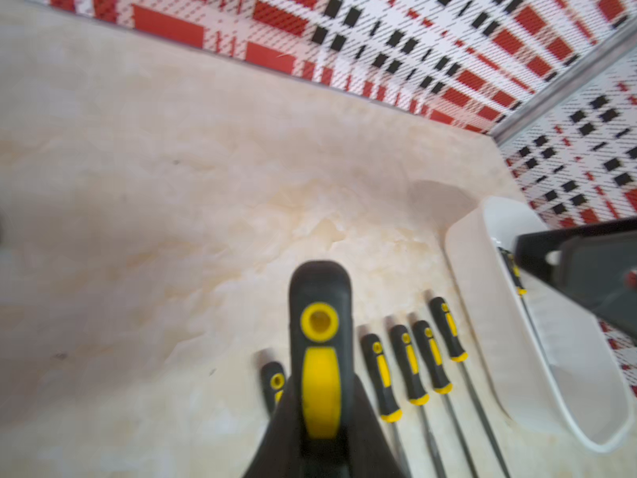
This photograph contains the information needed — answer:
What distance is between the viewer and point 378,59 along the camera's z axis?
41.0 cm

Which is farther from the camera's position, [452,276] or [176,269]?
[452,276]

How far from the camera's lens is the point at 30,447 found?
12.9cm

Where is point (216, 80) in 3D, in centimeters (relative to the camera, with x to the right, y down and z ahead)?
(-10.5, -15.3, 27.6)

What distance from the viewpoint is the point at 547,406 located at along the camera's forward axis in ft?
0.780

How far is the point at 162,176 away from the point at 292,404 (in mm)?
197

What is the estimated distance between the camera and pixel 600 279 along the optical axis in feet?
0.304

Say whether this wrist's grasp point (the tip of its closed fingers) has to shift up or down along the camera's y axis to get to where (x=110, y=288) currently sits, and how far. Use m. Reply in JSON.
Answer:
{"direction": "up", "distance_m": 0.021}

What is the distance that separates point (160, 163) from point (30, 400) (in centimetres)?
15.4

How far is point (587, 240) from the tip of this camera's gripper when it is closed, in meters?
0.110

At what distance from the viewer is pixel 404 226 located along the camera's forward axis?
12.94 inches

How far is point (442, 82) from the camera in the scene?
18.87 inches

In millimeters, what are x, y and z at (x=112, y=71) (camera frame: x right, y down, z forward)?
(-173, -131, 224)

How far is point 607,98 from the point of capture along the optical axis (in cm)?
49.9

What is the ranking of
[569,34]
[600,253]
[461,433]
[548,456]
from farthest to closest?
[569,34], [548,456], [461,433], [600,253]

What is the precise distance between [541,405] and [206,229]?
32.7cm

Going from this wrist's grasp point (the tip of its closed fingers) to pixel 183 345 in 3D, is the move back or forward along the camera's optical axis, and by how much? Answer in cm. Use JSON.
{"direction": "forward", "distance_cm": 7.7}

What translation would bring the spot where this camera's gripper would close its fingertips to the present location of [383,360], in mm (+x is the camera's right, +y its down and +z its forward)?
(52, 44, 125)

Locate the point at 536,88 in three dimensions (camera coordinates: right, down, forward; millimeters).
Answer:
(453, -292, 547)

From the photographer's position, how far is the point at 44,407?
13.6 cm

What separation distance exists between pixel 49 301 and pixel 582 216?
0.795m

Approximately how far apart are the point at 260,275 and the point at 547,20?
57.2cm

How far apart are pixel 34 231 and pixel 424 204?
378mm

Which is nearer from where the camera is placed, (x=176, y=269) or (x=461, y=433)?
(x=176, y=269)

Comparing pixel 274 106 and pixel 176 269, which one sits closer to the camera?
pixel 176 269

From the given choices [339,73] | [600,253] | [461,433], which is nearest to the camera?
[600,253]

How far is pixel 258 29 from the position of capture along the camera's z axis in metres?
0.325
